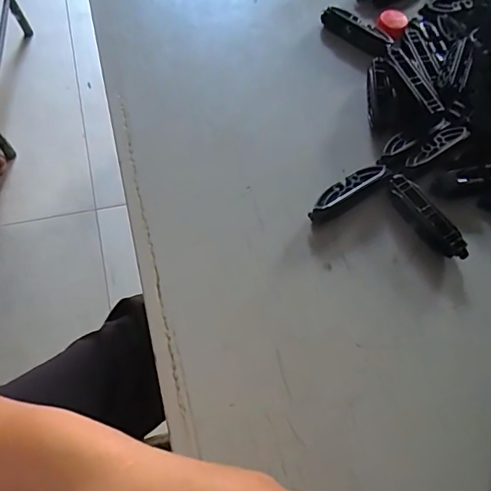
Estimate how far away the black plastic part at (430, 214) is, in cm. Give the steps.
Opposite edges: (389, 179), (464, 259)
Real span ~ 8.4 cm
Apparent span = sqrt((464 - 389)**2 + (259 - 179)**2) = 110 px
Focal length ~ 480 px
Distance from the camera = focal length * real span / apparent span = 480 * 8.4 / 110 = 36.7 cm
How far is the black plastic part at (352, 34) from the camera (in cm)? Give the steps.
Opposite edges: (323, 11), (387, 49)
Real span ~ 7.2 cm
Apparent span = sqrt((387 - 323)**2 + (49 - 11)**2) = 74 px
Distance from the camera = focal length * real span / apparent span = 480 * 7.2 / 74 = 46.7 cm
